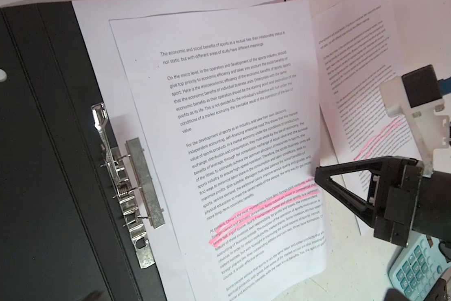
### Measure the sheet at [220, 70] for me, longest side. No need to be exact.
Looks like 303 millimetres.

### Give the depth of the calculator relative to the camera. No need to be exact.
477 millimetres.

